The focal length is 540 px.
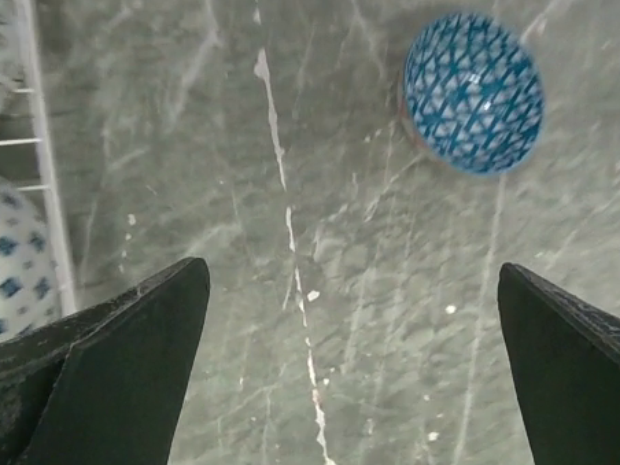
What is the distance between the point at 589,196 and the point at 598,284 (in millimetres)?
79

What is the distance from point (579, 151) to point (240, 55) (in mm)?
307

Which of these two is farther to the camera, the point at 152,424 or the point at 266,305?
the point at 266,305

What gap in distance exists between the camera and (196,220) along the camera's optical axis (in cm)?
35.9

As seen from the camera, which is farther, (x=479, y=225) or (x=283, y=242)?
(x=479, y=225)

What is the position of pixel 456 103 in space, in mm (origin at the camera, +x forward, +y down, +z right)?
(394, -98, 110)

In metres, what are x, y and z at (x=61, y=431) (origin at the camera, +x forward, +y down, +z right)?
(0.081, 0.028, -0.035)

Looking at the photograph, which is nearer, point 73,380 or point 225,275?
point 73,380

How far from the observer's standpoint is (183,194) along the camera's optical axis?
357mm

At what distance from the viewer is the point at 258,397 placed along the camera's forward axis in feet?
1.192

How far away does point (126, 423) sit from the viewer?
10.4cm

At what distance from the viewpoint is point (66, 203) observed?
13.24 inches

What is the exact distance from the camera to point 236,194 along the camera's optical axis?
14.46 inches

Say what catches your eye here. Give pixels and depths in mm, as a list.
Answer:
- blue bowl (473, 93): 392 mm

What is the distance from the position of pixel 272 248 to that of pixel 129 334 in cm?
27.0

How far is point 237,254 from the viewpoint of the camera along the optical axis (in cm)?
36.5

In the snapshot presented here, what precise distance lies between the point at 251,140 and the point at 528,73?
0.210 meters

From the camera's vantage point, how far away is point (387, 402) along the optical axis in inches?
15.37
